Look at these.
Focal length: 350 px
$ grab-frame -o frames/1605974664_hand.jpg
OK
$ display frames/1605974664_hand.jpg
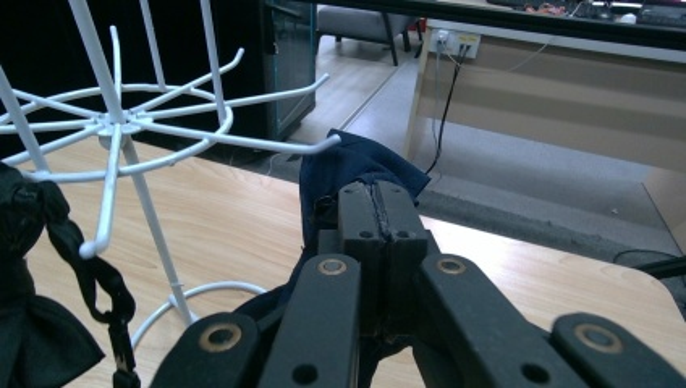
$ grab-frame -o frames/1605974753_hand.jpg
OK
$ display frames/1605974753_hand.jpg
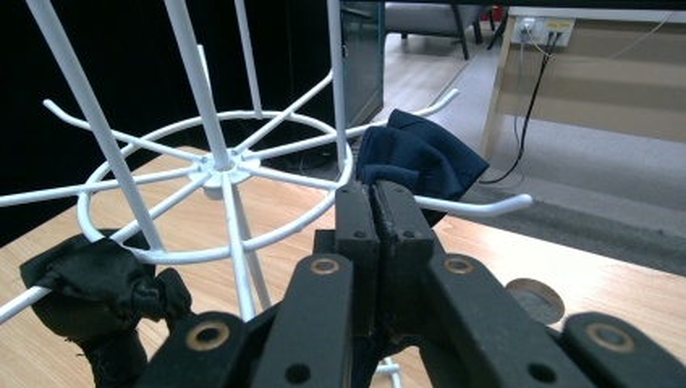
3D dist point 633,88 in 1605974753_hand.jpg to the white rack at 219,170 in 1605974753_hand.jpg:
55.0 inches
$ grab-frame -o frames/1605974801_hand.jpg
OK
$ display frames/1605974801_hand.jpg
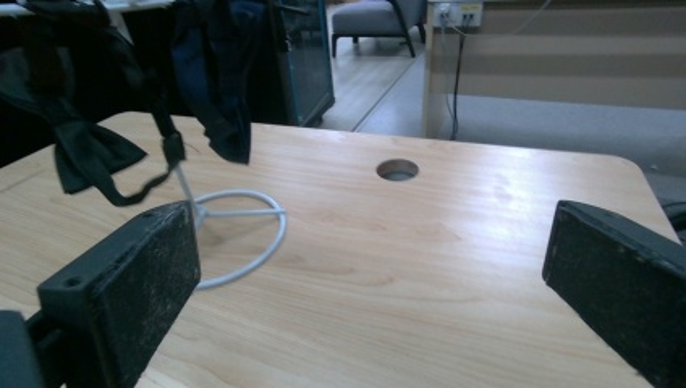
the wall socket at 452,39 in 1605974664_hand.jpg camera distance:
48.7 inches
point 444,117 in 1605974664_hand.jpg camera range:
55.3 inches
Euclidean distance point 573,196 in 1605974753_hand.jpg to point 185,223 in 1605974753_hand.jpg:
60.2 inches
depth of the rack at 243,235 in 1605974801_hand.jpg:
13.4 inches
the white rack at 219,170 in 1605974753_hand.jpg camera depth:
5.2 inches
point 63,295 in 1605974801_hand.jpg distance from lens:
2.1 inches
